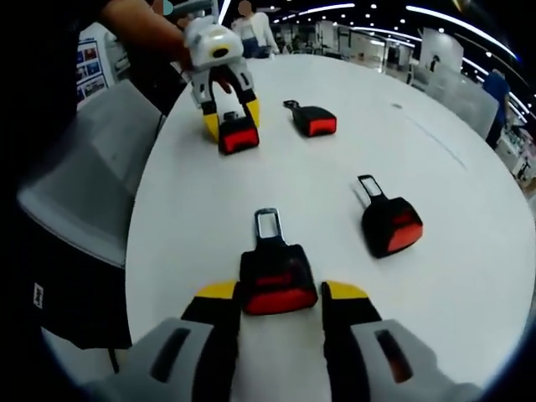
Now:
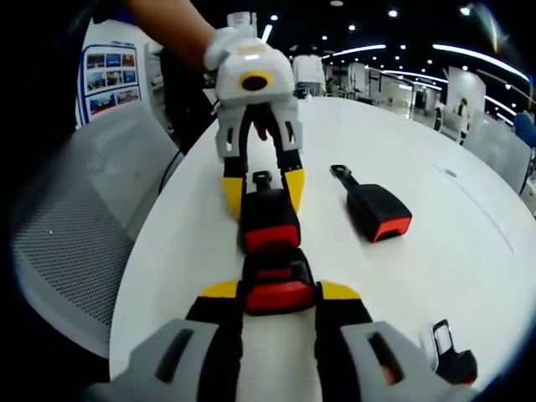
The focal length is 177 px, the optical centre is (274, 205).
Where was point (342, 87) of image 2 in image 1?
[309, 44]
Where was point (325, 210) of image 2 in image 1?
[277, 125]
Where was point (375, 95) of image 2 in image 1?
[344, 50]
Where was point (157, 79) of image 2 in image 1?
[119, 64]
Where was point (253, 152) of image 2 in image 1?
[220, 101]
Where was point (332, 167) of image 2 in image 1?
[284, 102]
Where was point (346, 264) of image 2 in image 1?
[290, 149]
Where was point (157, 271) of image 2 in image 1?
[164, 181]
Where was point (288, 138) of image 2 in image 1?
[244, 83]
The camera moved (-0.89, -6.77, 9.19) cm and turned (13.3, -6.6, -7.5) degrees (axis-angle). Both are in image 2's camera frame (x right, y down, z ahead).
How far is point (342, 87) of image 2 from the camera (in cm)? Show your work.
Same point in image 1: (309, 44)
Lens distortion: too large to triangulate
Depth by eye ≈ 457.3 cm
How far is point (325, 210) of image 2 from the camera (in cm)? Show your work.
Same point in image 1: (277, 125)
Lens distortion: too large to triangulate
Depth by eye ≈ 19.6 cm
